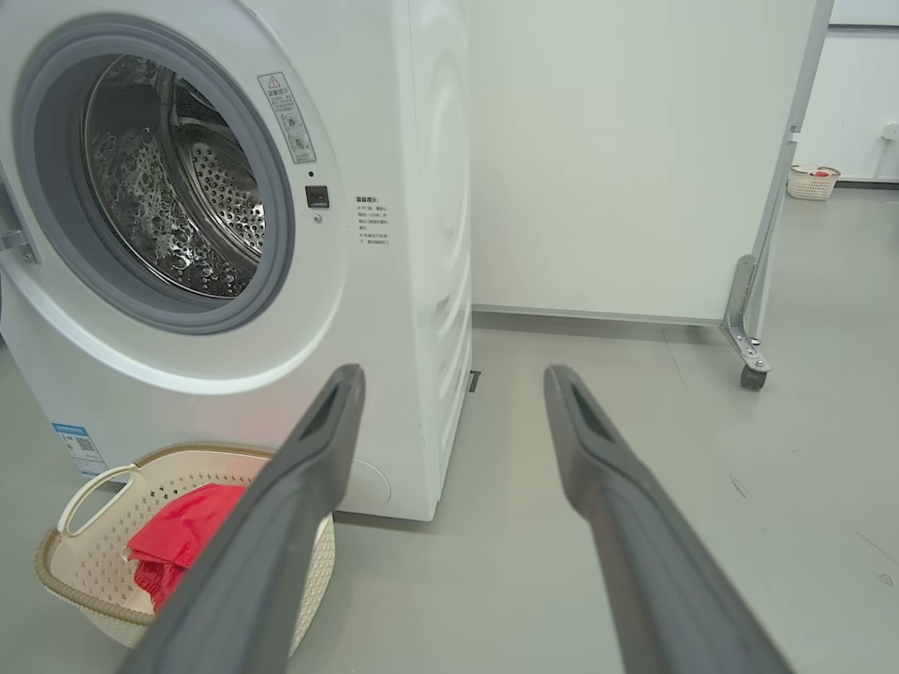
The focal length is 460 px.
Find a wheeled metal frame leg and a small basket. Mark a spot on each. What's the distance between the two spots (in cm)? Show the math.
Wheeled metal frame leg: pixel (746, 344), depth: about 94.5 cm
Small basket: pixel (84, 567), depth: about 50.2 cm
Difference in the image plane: about 108.4 cm
Depth difference = 94.5 - 50.2 = 44.3 cm
Distance = sqrt(difference in the image plane^2 + depth difference^2) = sqrt(108.4^2 + 44.3^2) = 117.1 cm
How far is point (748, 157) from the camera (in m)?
0.845
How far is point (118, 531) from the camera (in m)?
0.555
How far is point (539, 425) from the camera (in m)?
0.842
